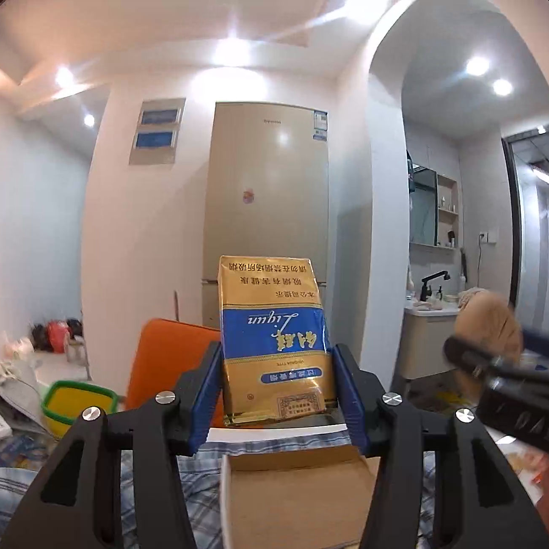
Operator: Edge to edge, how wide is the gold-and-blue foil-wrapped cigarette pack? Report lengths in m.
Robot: 0.046
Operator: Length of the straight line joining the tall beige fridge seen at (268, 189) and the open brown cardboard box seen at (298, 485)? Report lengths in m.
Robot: 0.999
